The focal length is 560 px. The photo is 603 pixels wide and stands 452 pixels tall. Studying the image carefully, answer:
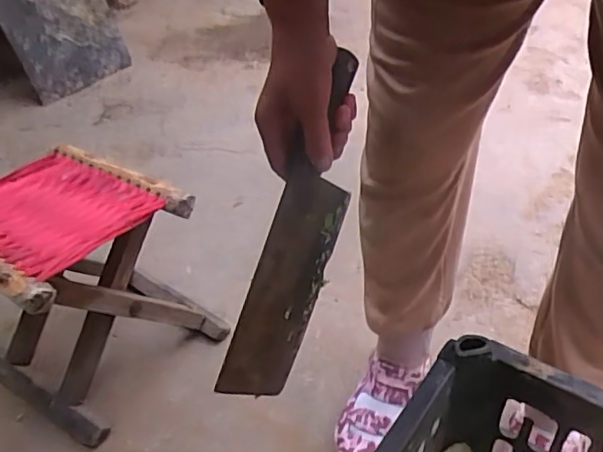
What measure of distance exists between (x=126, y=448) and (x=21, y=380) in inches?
9.29

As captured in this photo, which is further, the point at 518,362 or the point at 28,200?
the point at 28,200

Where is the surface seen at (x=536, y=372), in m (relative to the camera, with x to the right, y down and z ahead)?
(0.157, 0.098, 0.359)

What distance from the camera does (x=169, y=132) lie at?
1.55 metres

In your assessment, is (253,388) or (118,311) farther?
(118,311)

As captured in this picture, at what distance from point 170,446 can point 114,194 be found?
0.38 meters

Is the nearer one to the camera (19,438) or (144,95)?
(19,438)

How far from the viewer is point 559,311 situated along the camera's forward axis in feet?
1.95

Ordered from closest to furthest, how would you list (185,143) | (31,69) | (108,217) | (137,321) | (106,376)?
(108,217) < (106,376) < (137,321) < (185,143) < (31,69)

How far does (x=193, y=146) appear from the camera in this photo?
141.8cm

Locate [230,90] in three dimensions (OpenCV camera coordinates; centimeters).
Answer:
(-21.9, -42.3, 178.6)

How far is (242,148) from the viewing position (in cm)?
143.8

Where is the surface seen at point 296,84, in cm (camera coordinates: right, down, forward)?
(-0.3, -11.4, 46.1)

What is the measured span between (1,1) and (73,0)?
245 millimetres

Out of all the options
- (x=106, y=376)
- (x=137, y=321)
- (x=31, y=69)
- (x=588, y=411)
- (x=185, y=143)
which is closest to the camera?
(x=588, y=411)

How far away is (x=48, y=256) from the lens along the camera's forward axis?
2.392 ft

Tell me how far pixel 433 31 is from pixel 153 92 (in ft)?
4.60

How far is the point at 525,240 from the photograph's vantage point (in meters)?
1.13

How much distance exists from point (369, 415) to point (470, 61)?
19.27 inches

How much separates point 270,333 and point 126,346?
0.53m

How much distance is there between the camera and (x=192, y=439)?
82.9cm

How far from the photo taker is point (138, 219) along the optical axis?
31.70 inches

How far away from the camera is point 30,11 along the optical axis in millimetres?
1735
